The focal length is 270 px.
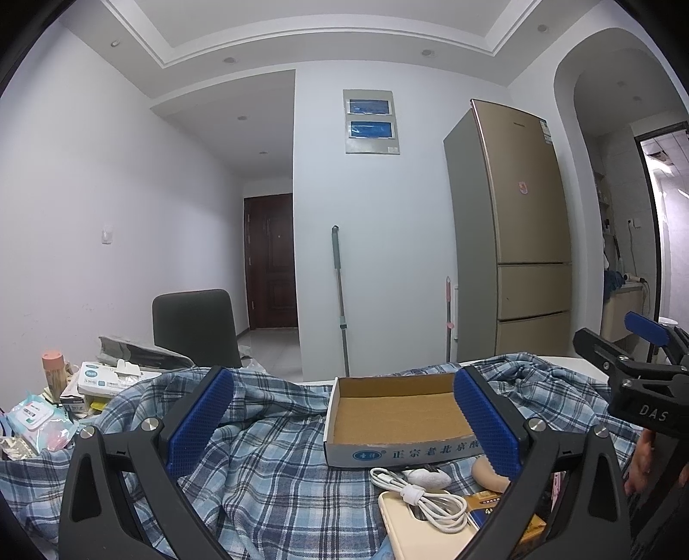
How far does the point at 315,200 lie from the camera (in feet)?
4.777

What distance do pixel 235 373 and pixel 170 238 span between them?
224.1 cm

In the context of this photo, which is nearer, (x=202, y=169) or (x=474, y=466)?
(x=474, y=466)

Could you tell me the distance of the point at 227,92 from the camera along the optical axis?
5.005ft

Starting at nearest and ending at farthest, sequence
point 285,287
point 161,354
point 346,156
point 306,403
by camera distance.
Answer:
point 306,403, point 161,354, point 346,156, point 285,287

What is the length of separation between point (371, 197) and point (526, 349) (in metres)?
1.171

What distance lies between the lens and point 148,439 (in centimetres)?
5.3

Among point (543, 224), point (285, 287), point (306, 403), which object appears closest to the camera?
point (306, 403)

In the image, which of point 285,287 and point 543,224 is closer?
point 543,224

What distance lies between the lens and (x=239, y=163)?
318.2 cm

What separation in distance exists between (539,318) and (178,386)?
1.371m

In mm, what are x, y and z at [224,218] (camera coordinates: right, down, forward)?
(-1643, -996, 3260)

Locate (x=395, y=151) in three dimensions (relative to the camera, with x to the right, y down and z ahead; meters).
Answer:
(0.314, -0.848, 1.434)

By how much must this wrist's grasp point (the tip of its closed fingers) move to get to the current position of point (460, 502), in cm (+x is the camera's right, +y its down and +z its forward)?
(10.5, 15.6, 3.4)

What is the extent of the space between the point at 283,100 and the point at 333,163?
42.28 inches

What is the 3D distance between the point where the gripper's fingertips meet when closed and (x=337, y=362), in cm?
144.0

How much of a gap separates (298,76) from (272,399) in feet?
6.368

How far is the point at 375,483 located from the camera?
212 mm

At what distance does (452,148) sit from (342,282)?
1.040m

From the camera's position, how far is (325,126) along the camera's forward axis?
4.630 feet

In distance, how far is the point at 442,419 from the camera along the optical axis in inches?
13.62

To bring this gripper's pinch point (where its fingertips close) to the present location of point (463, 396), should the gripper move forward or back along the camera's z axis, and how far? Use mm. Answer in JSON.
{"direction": "back", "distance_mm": 36}

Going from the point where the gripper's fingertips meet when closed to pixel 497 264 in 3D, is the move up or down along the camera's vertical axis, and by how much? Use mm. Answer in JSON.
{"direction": "up", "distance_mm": 153}

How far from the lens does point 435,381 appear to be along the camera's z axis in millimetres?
427

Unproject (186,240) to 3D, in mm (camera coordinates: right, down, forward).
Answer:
(-1595, -514, 2296)

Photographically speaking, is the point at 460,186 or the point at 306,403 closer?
the point at 306,403

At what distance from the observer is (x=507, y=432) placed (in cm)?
6.2
